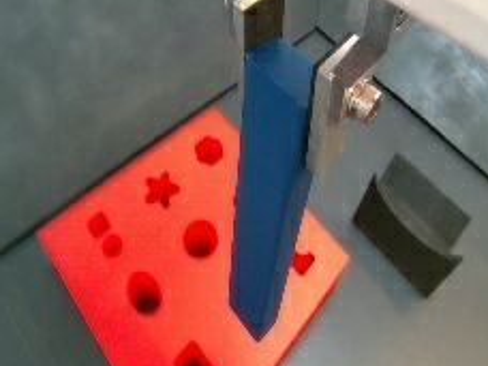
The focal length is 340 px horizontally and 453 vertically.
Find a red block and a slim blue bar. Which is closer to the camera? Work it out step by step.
Red block: pixel (153, 292), depth ≈ 34.6 cm
Slim blue bar: pixel (275, 180), depth ≈ 15.1 cm
Compare the depths: 15.1 < 34.6
Closer: slim blue bar
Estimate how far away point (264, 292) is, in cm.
19.8
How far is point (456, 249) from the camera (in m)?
0.465
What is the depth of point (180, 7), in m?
0.468
